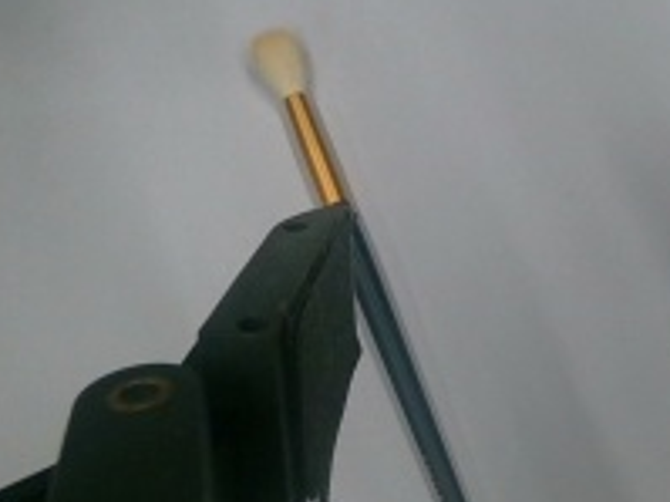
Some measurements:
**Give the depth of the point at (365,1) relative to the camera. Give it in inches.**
Its depth is about 9in.

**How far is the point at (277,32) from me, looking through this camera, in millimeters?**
About 224mm from the camera.

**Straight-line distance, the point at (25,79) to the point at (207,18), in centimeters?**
Roughly 6cm in a straight line.

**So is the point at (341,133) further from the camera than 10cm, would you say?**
Yes

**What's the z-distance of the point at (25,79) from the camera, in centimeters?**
Roughly 23cm from the viewpoint.

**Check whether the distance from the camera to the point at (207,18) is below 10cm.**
No

